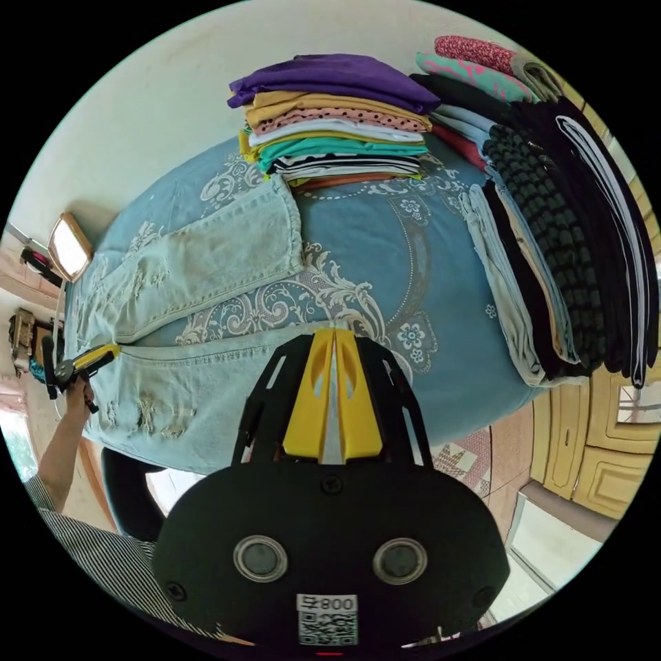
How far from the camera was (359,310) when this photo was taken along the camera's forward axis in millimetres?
272

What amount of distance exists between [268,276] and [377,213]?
0.724 ft

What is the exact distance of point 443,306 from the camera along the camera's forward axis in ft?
0.859

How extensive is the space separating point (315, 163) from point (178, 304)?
0.361 meters

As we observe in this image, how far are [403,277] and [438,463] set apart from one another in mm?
872

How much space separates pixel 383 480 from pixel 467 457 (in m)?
1.037

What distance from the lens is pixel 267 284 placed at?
0.289 metres

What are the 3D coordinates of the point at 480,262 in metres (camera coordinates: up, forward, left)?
(0.128, 0.266, -0.259)

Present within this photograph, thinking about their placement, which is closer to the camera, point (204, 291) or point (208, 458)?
point (208, 458)

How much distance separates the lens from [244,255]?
0.301 meters

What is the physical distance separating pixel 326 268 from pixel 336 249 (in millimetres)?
37

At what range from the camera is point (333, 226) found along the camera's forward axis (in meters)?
0.300

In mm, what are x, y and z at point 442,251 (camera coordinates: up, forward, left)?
(141, 277, -183)

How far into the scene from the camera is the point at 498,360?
0.776ft

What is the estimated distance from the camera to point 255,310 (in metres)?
0.286

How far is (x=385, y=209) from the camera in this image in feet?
0.981

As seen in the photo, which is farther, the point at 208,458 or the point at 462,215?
the point at 462,215

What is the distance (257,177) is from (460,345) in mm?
540

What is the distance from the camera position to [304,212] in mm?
311

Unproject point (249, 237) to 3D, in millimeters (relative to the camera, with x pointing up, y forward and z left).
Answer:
(177, 305, 152)
